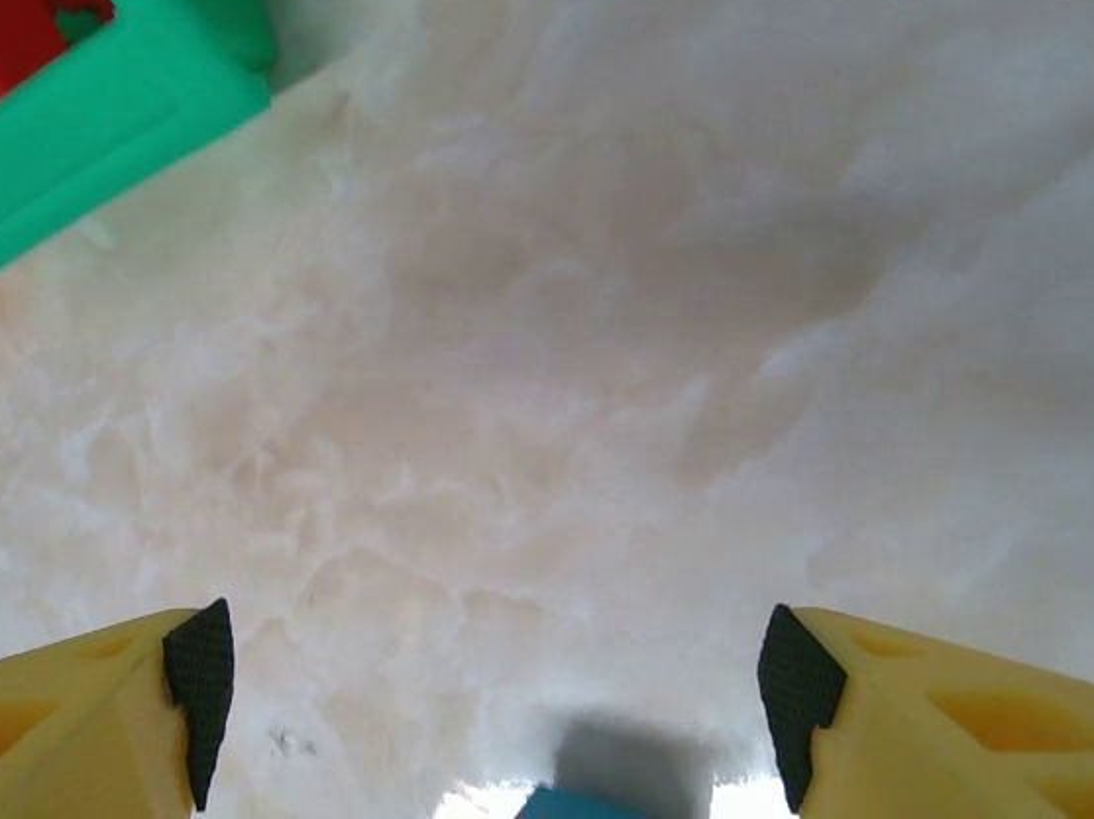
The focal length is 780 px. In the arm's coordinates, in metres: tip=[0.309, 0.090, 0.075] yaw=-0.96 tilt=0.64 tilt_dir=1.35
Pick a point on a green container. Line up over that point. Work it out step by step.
Green container: pixel (167, 77)
Going straight down, the gripper lands at: (643, 535)
Error right in the image ≈ -0.088 m
Error up in the image ≈ 0.094 m
Image right, in the arm's axes = (cos(yaw), sin(yaw)) = (cos(-0.96), sin(-0.96)) = (0.574, -0.819)
Image up, in the arm's axes = (-sin(yaw), cos(yaw)) = (0.819, 0.574)
Move = error right * image right + error up * image up = -0.088 * (0.574, -0.819) + 0.094 * (0.819, 0.574) = (0.026, 0.126) m
Target = tip + move = (0.309, 0.090) + (0.026, 0.126) = (0.335, 0.216) m
Length of the move = sqrt(0.026^2 + 0.126^2) = 0.129 m
Lined up to begin with (within 0.02 m)? 0.129 >= 0.02, so no
